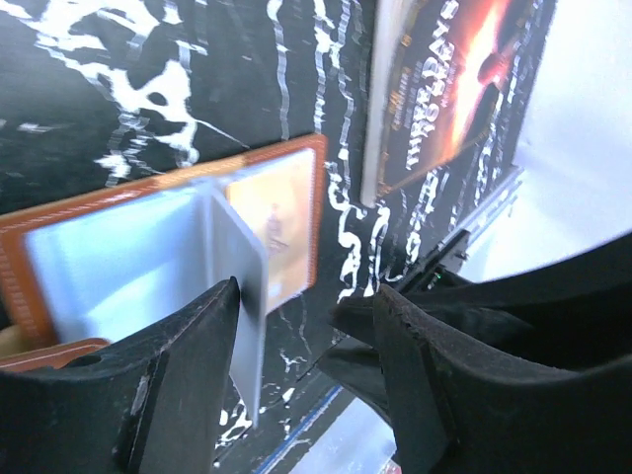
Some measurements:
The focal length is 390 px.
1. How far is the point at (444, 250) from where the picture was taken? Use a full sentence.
The point at (444, 250) lies at roughly 46.3cm from the camera.
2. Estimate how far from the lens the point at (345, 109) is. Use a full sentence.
As far as I can tell, the point at (345, 109) is 22.6cm from the camera.
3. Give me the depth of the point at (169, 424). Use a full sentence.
The scene depth at the point at (169, 424) is 7.8cm.
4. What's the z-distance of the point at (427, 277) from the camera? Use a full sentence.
The point at (427, 277) has a depth from the camera of 43.6cm.
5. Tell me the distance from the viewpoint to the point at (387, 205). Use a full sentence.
The distance from the camera to the point at (387, 205) is 31.5cm.
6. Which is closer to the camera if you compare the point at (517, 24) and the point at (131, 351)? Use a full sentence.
Out of the point at (517, 24) and the point at (131, 351), closest to the camera is the point at (131, 351).
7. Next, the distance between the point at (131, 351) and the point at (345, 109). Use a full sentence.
The segment joining the point at (131, 351) and the point at (345, 109) has a length of 18.6cm.
